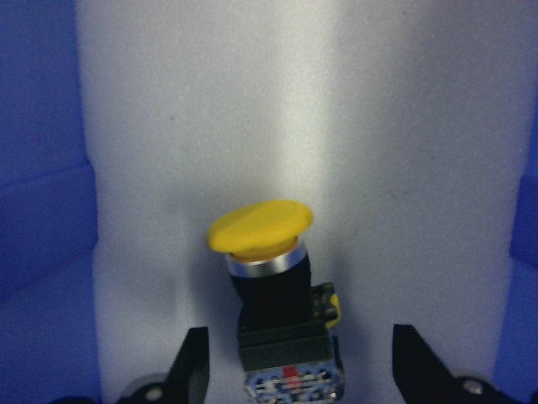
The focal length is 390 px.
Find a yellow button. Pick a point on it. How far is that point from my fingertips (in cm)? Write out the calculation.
Where the fingertips would meet: at (299, 342), depth ≈ 16.0 cm
Yellow button: at (258, 231), depth ≈ 13.2 cm
Forward = object depth - fingertip depth = 13.2 - 16.0 = -2.8 cm
Right of the fingertips ≈ -1.6 cm
Down from the fingertips ≈ -4.8 cm
Total distance = √(forward² + right² + down²) = √((-2.8)² + (-1.6)² + (-4.8)²) = 5.8 cm
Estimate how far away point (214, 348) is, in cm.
17.2
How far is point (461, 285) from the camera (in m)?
0.165
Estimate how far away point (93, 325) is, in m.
0.166
